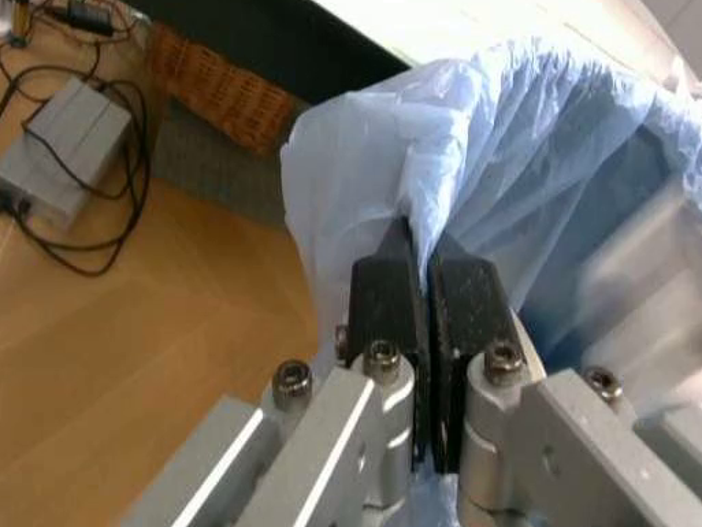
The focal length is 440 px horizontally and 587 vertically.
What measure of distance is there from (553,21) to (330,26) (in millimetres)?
273

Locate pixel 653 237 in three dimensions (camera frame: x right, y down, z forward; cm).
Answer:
(13.5, -0.9, 18.9)

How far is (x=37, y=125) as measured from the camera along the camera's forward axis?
0.872 meters

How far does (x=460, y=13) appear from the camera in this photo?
0.243m

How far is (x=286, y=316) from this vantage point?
1.037 m

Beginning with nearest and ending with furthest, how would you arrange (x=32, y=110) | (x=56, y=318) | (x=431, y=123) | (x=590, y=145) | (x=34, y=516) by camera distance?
(x=431, y=123) → (x=590, y=145) → (x=34, y=516) → (x=56, y=318) → (x=32, y=110)

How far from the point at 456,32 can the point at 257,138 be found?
84.9 cm

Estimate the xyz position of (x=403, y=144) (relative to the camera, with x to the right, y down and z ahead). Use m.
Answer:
(0.016, -0.027, 0.134)

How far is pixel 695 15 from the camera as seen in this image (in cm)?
135.8

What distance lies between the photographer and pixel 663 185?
0.183 meters

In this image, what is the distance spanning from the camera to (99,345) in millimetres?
811

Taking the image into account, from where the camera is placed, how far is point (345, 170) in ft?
0.479

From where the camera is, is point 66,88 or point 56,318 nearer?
point 56,318

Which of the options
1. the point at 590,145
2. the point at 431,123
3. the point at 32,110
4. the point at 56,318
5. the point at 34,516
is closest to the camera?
the point at 431,123

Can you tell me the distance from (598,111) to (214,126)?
95.1 cm

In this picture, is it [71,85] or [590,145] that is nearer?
[590,145]

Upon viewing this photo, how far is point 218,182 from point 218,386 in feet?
1.163

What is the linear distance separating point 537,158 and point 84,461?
0.789m

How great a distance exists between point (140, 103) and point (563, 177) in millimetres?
1086

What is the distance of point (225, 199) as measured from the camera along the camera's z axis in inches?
41.78

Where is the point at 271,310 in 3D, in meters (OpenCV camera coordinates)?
(-0.180, 0.078, 1.025)

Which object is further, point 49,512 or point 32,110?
point 32,110

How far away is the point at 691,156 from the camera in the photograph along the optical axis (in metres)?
0.178
